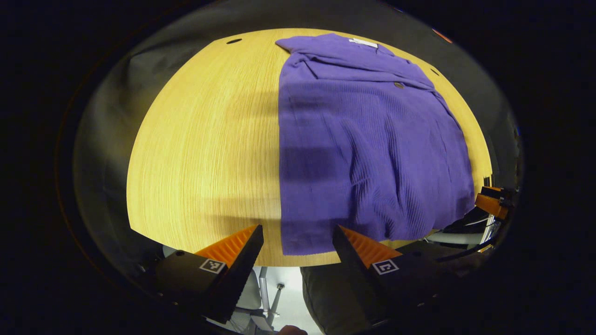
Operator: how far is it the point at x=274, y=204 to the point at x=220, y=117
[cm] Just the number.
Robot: 20
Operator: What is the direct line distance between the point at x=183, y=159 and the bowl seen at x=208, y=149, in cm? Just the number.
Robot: can't see any bowl
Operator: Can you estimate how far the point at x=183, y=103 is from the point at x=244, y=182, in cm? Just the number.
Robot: 27
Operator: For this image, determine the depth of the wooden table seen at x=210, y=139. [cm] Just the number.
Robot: 23
